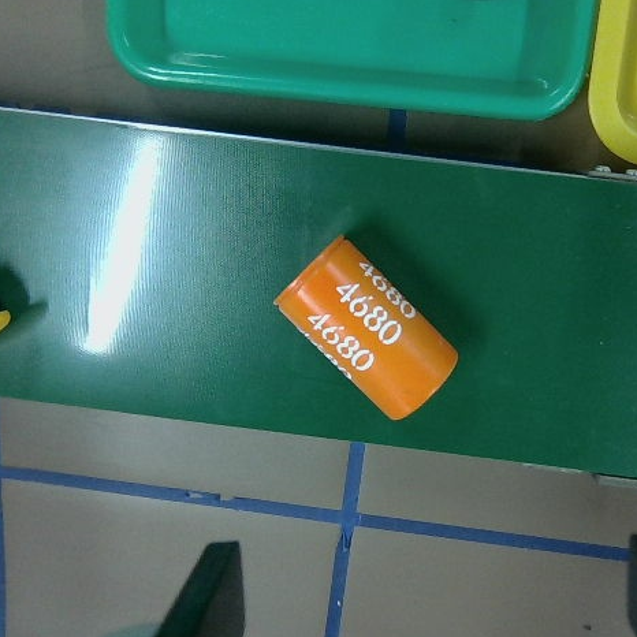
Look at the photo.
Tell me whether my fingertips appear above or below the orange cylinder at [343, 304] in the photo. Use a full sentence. In the photo, the fingertips are below the orange cylinder at [343, 304].
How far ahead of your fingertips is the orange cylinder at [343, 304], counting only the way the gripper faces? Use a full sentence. The approach-axis offset between the TCP and the orange cylinder at [343, 304] is 134 mm.
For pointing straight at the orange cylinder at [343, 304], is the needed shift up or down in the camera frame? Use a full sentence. From the wrist cam's viewpoint, getting the tool on the orange cylinder at [343, 304] means going up.
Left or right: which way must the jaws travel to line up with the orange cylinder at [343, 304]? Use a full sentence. In this image, the orange cylinder at [343, 304] sits on the gripper's left.
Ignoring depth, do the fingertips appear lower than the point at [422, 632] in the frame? No.
